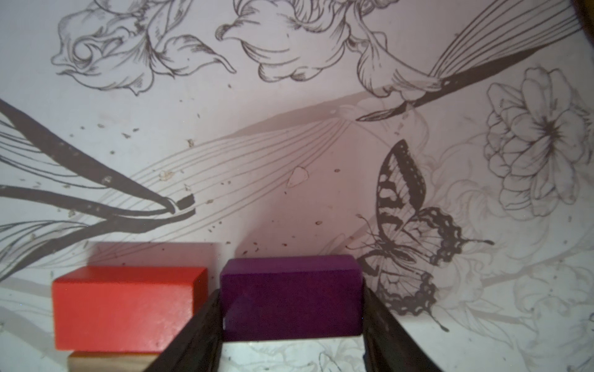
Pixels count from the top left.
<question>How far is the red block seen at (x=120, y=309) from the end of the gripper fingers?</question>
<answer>Around 74 mm</answer>
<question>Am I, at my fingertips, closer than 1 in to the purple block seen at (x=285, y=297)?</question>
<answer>Yes</answer>
